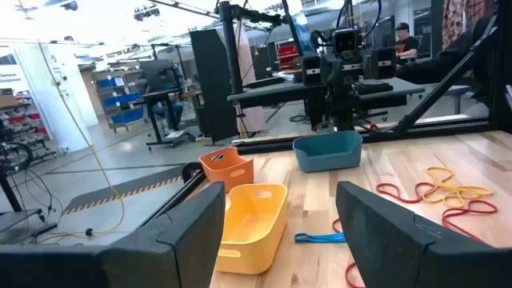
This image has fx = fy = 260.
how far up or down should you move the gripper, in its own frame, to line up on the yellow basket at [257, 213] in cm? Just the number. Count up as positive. -21.2
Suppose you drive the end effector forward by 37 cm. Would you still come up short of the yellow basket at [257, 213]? No
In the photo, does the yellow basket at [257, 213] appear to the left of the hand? Yes
